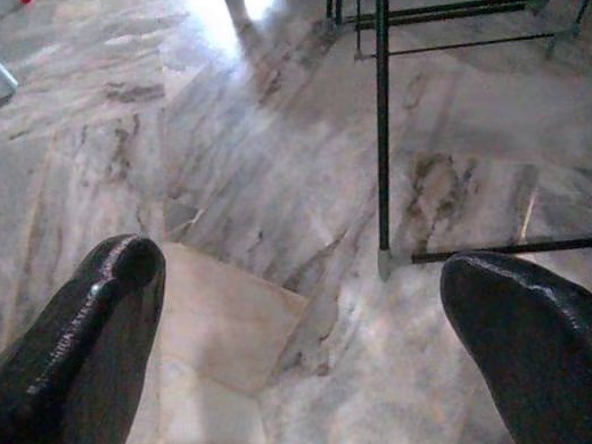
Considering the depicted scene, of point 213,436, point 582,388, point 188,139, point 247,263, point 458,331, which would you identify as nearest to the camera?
point 582,388

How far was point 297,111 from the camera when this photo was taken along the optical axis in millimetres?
1110

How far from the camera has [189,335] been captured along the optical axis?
79.2 cm

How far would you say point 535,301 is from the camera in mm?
74

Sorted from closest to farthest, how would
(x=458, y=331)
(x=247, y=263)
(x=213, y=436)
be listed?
(x=458, y=331)
(x=213, y=436)
(x=247, y=263)

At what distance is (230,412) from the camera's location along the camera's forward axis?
2.322 feet

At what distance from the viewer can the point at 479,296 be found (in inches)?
3.50

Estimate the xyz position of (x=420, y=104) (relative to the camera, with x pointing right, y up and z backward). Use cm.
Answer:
(28.2, 26.6, -106.6)

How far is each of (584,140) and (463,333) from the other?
103.6cm

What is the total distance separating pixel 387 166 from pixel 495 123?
0.441 metres

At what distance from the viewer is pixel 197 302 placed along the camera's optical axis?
2.720ft

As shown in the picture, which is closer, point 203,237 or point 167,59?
point 203,237

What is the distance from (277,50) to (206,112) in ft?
0.939

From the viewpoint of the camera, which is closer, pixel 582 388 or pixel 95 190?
pixel 582 388

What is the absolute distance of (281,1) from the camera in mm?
1418

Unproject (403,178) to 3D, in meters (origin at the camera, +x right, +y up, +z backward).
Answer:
(0.217, 0.088, -0.949)

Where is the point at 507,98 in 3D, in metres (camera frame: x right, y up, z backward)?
(0.469, 0.274, -1.048)

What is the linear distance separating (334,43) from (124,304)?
1.288 m

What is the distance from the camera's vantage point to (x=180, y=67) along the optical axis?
1273 millimetres

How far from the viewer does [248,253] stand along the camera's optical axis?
2.891ft

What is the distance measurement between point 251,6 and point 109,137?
626 millimetres

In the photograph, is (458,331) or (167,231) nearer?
(458,331)

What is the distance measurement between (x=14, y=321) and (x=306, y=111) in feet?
2.491
